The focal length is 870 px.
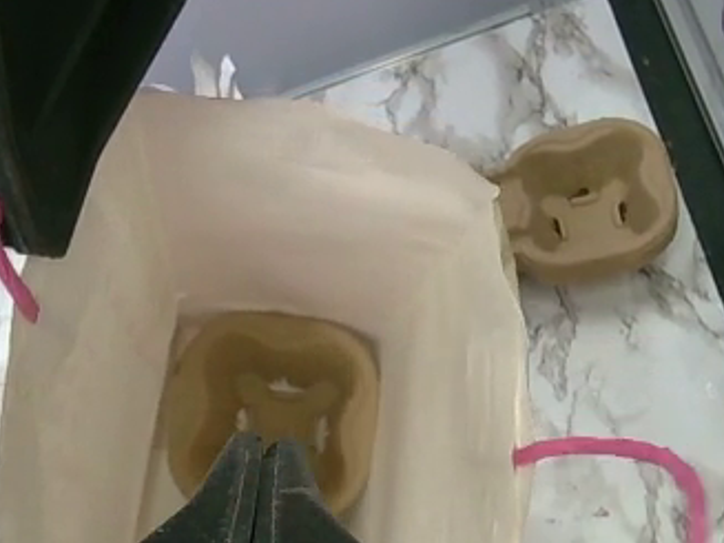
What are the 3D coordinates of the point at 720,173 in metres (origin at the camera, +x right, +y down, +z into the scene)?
(0.250, -0.067, 0.630)

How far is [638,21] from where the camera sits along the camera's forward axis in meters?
0.717

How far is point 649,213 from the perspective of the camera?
57.4 cm

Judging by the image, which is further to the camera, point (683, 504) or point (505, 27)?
point (505, 27)

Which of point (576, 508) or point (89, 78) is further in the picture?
point (576, 508)

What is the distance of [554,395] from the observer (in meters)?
0.588

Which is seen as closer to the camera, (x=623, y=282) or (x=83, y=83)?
(x=83, y=83)

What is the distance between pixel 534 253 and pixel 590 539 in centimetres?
18.4

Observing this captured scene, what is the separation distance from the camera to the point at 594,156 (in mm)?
611

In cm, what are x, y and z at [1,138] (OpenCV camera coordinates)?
(-8.3, -3.0, 19.6)

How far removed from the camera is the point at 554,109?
27.50 inches

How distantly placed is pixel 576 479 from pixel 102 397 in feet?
1.221

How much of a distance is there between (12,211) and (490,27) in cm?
61.2

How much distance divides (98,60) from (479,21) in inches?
24.41

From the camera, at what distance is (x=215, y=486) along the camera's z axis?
114 mm

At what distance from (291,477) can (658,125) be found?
0.610m

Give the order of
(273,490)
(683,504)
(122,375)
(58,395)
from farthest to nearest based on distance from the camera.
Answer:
(683,504) → (122,375) → (58,395) → (273,490)

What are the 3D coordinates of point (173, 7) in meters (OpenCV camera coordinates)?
(-0.047, -0.066, 0.220)

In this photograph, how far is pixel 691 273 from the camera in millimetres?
600

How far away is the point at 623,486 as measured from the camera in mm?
546

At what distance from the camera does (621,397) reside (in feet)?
1.883

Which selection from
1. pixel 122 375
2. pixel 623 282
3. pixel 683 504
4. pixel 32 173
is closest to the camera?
pixel 32 173

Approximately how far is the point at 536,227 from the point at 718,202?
0.131 metres
